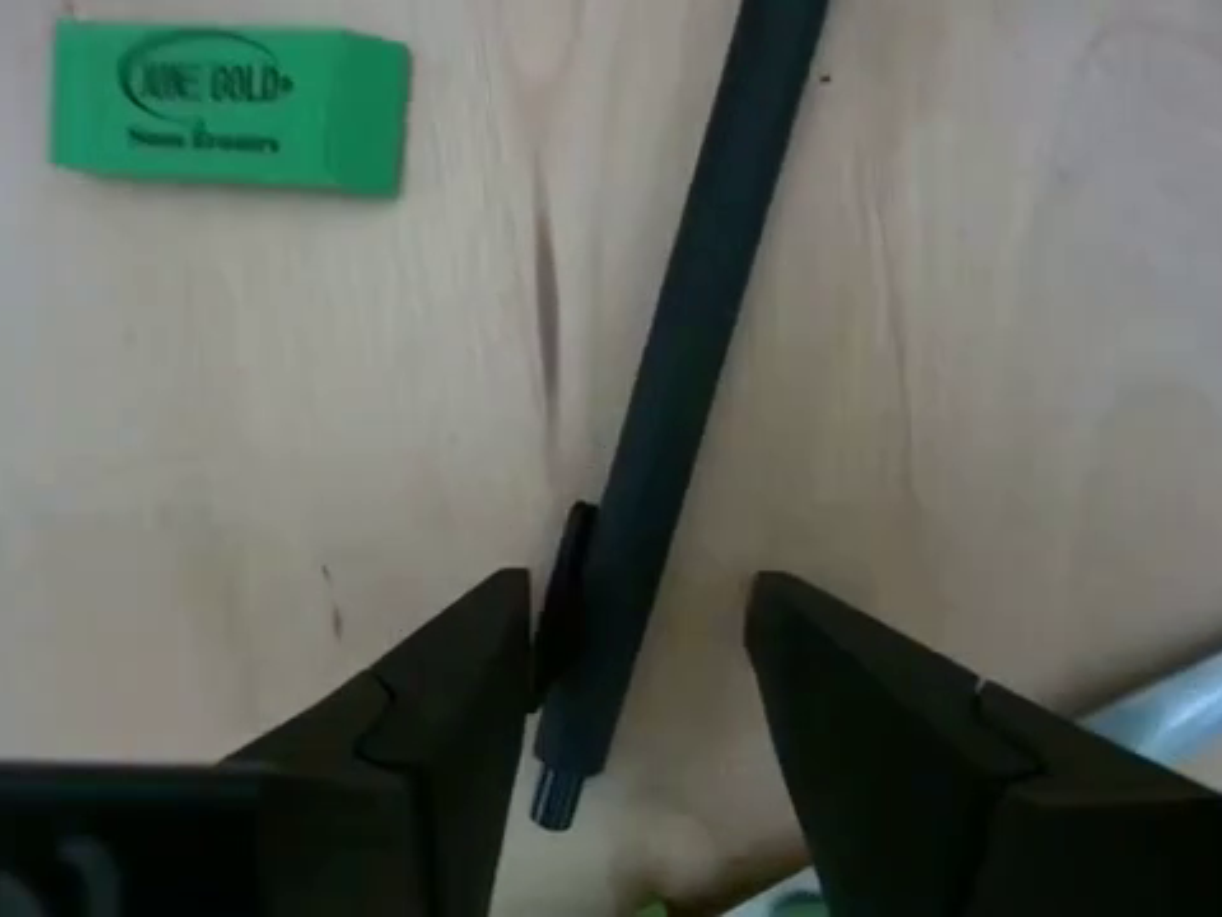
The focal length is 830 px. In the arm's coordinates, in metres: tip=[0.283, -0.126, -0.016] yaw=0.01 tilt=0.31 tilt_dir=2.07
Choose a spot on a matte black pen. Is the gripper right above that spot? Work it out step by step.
Matte black pen: pixel (663, 408)
Going straight down, the gripper lands at: (628, 610)
Gap right in the image ~ 0.005 m
Gap up in the image ~ 0.027 m
Image right, in the arm's axes = (cos(yaw), sin(yaw)) = (cos(0.01), sin(0.01)) = (1.000, 0.010)
Image up, in the arm's axes = (-sin(yaw), cos(yaw)) = (-0.010, 1.000)
Move = gap right * image right + gap up * image up = 0.005 * (1.000, 0.010) + 0.027 * (-0.010, 1.000) = (0.005, 0.027) m
Target = tip + move = (0.283, -0.126) + (0.005, 0.027) = (0.288, -0.099) m
Length of the move = sqrt(0.005**2 + 0.027**2) = 0.027 m
Lined up (within 0.02 m)? 0.027 >= 0.02, so no
